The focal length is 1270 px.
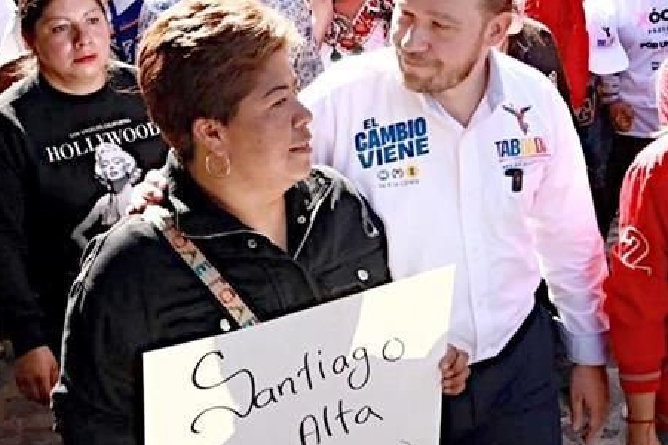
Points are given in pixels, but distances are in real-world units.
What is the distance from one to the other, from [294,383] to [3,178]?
55.6 inches

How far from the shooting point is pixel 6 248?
340 centimetres

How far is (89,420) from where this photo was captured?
2.30m

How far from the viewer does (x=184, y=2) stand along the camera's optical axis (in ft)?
7.56

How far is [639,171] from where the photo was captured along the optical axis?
2.81 m

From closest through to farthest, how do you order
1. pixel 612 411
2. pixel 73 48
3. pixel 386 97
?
pixel 386 97 < pixel 73 48 < pixel 612 411

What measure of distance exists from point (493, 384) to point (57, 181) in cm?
131

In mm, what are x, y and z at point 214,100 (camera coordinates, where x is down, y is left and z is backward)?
(-212, 206, -2202)

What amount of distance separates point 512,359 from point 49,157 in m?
1.35

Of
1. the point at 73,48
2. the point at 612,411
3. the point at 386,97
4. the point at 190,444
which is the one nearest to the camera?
the point at 190,444

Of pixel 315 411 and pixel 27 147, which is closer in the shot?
pixel 315 411

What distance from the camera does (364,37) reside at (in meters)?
4.23

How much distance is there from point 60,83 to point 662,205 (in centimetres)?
163

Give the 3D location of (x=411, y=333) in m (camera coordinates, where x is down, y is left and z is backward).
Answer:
(0.21, -0.15, -2.42)

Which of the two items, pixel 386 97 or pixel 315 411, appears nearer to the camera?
pixel 315 411

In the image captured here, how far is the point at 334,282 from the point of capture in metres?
2.39

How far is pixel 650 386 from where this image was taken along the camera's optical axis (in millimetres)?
2806

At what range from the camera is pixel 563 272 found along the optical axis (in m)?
2.97

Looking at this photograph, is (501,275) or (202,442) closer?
(202,442)

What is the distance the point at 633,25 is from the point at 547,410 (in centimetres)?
249

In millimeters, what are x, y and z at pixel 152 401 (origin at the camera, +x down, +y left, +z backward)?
(289, 293, -2080)

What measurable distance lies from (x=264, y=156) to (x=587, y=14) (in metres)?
3.25

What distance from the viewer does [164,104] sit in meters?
2.25
